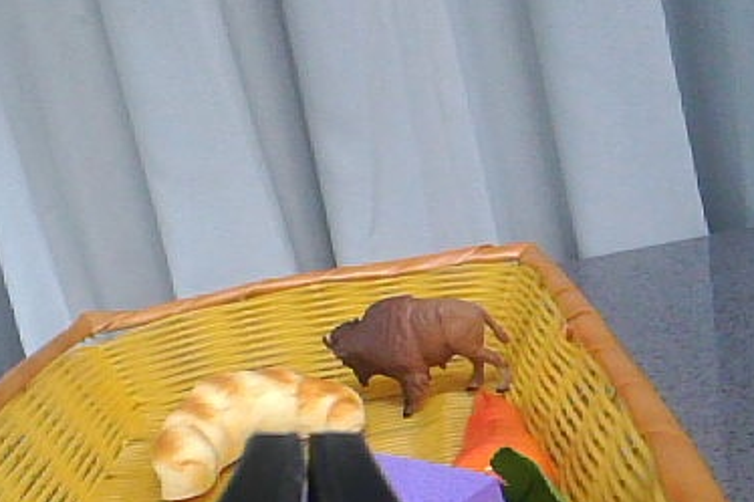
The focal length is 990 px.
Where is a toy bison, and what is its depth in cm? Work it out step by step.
Location: (402, 337)
Endpoints: (405, 295), (429, 387)
Size in the image = √((429 − 405)² + (387 − 295)²) = 95 px
Actual size ≈ 5.1 cm
Depth = focal length × actual size ÷ size in the image = 990 × 5.1 ÷ 95 = 53.1 cm
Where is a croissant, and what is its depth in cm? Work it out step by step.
Location: (204, 436)
Endpoints: (152, 457), (336, 383)
Size in the image = √((336 − 152)² + (457 − 383)²) = 198 px
Actual size ≈ 10.2 cm
Depth = focal length × actual size ÷ size in the image = 990 × 10.2 ÷ 198 = 51.0 cm
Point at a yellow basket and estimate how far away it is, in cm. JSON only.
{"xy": [39, 478], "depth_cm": 46.8}
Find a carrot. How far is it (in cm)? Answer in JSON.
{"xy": [496, 426], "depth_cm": 38.7}
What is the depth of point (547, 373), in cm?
45.3
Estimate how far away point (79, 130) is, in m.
0.774
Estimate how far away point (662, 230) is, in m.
0.756
